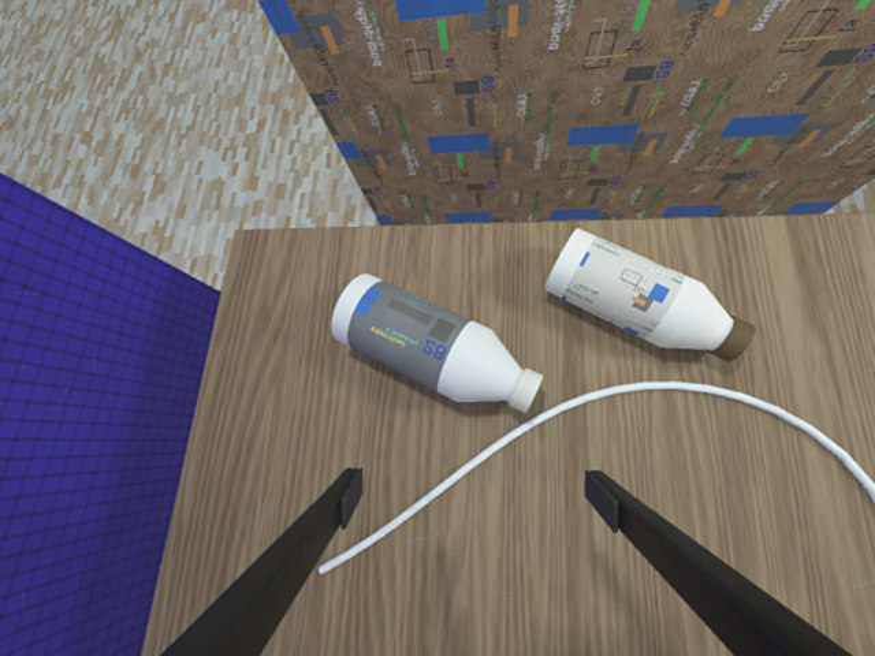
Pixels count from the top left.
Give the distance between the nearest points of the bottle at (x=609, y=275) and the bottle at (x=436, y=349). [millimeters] 55
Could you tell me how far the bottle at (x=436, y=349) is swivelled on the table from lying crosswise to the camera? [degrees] 28
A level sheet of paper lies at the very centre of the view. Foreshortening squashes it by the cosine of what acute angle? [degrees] 18
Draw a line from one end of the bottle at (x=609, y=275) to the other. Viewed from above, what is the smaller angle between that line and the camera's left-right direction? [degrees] 32
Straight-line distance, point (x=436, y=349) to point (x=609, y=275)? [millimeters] 131
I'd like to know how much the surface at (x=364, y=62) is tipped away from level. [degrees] 90
